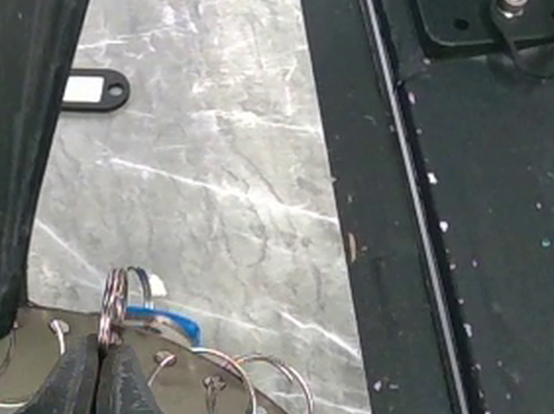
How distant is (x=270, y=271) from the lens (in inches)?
11.49

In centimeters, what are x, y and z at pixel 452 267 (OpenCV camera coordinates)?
(6.3, 2.3, 29.8)

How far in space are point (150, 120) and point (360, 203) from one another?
0.299 feet

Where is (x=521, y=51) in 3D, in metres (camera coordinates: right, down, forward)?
(0.098, -0.063, 0.342)

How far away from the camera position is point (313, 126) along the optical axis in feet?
1.06

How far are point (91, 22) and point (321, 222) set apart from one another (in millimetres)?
137

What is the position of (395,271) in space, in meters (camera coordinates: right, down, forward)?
(0.044, 0.025, 0.301)

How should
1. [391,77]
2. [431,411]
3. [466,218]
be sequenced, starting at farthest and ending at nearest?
[391,77]
[466,218]
[431,411]

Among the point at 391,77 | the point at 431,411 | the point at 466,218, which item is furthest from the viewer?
the point at 391,77

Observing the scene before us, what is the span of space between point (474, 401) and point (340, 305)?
56mm

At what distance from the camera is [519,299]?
29.4 centimetres

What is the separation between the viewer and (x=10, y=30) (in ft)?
0.41

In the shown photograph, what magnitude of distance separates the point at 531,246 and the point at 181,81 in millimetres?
151

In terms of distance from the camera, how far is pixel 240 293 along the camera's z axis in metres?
0.29

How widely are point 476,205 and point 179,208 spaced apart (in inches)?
4.43

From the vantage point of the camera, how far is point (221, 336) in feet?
0.91

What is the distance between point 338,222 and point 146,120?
0.09 m

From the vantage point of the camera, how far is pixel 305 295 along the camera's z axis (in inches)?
11.36

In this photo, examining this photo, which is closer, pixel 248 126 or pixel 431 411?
pixel 431 411

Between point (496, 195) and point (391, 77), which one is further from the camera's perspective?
point (391, 77)

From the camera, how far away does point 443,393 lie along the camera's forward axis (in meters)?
0.28

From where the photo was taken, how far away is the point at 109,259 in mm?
288

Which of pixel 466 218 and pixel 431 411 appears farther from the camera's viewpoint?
pixel 466 218
